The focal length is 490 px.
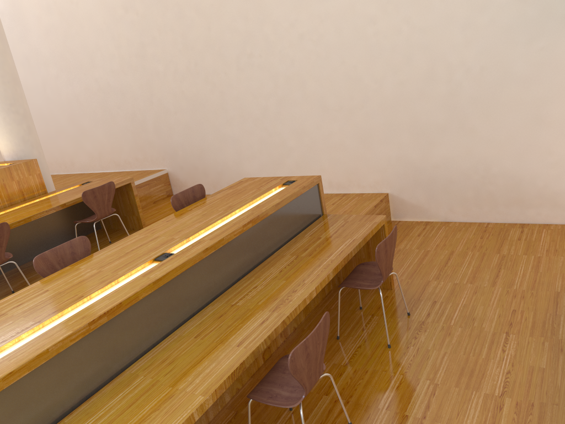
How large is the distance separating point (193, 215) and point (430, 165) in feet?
8.50

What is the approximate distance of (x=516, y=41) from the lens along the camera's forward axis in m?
4.13

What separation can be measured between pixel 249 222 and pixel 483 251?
223 centimetres

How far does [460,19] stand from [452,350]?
114 inches

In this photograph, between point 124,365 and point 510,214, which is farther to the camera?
point 510,214

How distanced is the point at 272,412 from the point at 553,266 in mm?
2441

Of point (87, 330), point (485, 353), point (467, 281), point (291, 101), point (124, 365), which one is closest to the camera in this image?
point (87, 330)

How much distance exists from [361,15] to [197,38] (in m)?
2.07

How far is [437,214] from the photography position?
5009mm

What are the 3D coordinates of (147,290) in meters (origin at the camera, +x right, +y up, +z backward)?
(-0.66, -0.38, -2.39)

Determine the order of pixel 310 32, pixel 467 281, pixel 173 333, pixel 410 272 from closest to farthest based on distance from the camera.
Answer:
pixel 173 333
pixel 467 281
pixel 410 272
pixel 310 32

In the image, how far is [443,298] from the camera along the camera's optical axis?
3561 millimetres

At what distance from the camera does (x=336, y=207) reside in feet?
16.5

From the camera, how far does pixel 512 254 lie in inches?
159

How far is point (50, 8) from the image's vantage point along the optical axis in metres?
6.87

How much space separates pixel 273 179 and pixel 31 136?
3.25m

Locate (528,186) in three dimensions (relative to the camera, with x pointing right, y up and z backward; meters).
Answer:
(2.25, 0.23, -4.48)

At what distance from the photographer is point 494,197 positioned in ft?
15.3

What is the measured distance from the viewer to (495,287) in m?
3.59

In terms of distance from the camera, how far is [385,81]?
482cm

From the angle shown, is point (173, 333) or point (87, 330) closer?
point (87, 330)

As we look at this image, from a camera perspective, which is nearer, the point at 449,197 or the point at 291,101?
the point at 449,197

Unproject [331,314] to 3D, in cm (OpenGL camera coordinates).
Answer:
(36, -76, -362)
